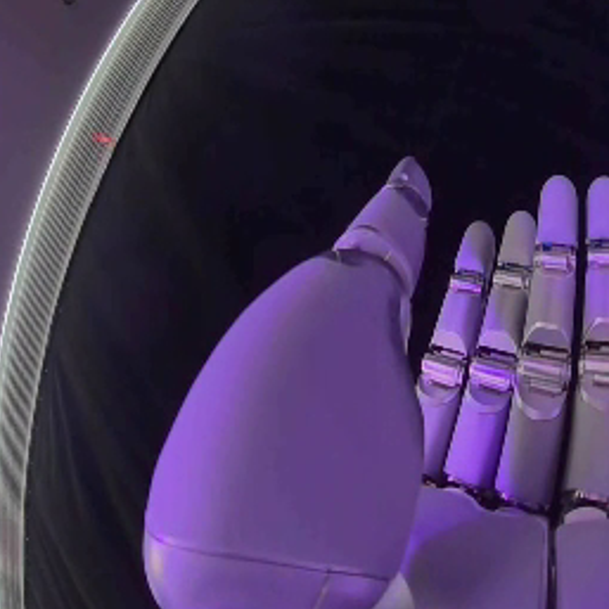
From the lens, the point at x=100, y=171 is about 41 inches away.
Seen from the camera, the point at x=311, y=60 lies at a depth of 27 inches.
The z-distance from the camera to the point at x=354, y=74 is 25 inches.
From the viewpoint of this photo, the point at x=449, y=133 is 20 inches away.
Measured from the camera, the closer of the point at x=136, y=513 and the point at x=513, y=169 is the point at x=513, y=169.
